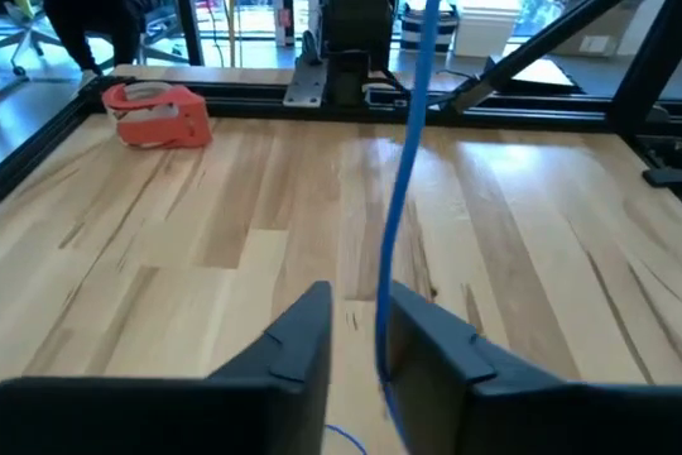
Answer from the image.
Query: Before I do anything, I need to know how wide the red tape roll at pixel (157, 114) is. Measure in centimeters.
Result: 11.8 cm wide.
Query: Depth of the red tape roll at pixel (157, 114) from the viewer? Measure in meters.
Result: Looks like 0.491 m.
